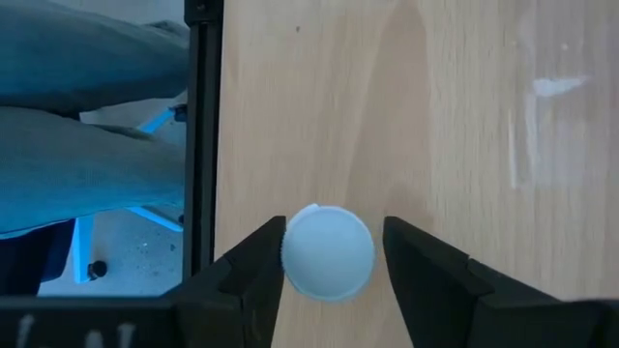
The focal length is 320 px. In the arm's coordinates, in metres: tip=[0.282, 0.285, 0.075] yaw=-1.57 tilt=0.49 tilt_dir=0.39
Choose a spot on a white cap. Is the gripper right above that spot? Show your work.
White cap: at (327, 245)
Where the gripper would land: (337, 225)
Error right in the image ≈ 0.000 m
Error up in the image ≈ -0.004 m
Image right, in the arm's axes = (cos(yaw), sin(yaw)) = (cos(-1.57), sin(-1.57)) = (0.001, -1.000)
Image up, in the arm's axes = (-sin(yaw), cos(yaw)) = (1.000, 0.001)
Move = error right * image right + error up * image up = 0.000 * (0.001, -1.000) + (-0.004) * (1.000, 0.001) = (-0.004, 0.000) m
Target = tip + move = (0.282, 0.285) + (-0.004, 0.000) = (0.278, 0.285) m
Length of the move = sqrt((-0.004)^2 + 0.000^2) = 0.004 m
Lined up (within 0.02 m)? 0.004 < 0.02, so yes
